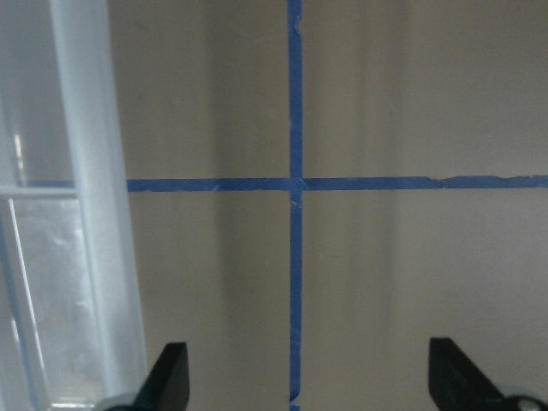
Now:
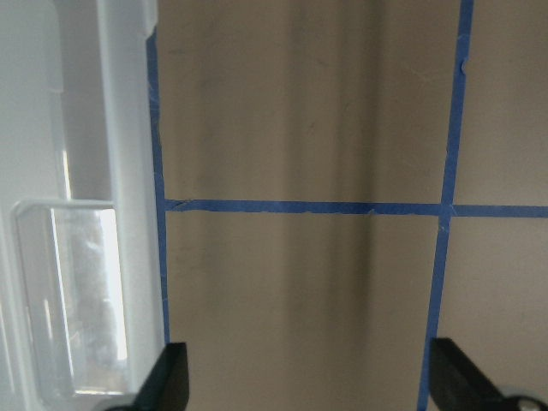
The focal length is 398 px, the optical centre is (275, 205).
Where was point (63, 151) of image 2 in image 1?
out of view
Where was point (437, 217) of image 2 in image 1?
[287, 192]
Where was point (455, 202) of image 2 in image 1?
[304, 175]
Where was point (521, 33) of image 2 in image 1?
out of view
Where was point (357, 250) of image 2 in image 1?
[207, 229]
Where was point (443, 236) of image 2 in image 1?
[297, 212]
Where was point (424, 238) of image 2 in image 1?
[276, 214]
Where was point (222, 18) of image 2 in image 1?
out of view
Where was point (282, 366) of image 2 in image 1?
[144, 352]
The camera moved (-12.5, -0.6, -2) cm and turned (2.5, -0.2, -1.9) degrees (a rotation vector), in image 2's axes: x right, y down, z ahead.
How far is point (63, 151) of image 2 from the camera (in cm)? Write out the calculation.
In image 1: out of view, so can't triangulate
Estimated depth ~ 31.9 cm
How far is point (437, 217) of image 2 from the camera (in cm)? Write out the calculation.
In image 1: (287, 192)
Lens distortion: small
Without the rotation = (287, 192) rotated by (-2.5, 0.2, 1.9) degrees = (289, 210)
Disparity in x = 289 - 437 = -148 px
Pixels from centre = 289 - 275 = 14 px
Depth = (focal length * move right - pixels from centre * move ahead) / disparity = (398 * (-12.5) - 14 * (-2)) / (-148) = (-4975 - (-28)) / (-148) = -4947 / (-148) = 33.4 cm
